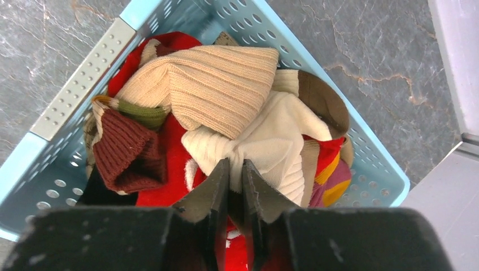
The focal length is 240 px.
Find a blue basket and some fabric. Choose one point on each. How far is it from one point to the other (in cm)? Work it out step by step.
Blue basket: at (35, 159), depth ~ 13.7 cm
Fabric: at (210, 81), depth ~ 16.1 cm
Gap in the image plane ~ 10.8 cm
Depth gap = 16.1 - 13.7 = 2.4 cm
Total distance = sqrt(gap in the image plane**2 + depth gap**2) = sqrt(10.8**2 + 2.4**2) = 11.1 cm
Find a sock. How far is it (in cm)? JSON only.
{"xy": [175, 40], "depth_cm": 18.2}
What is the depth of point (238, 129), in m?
0.16
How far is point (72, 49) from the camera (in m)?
0.20
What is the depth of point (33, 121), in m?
0.20
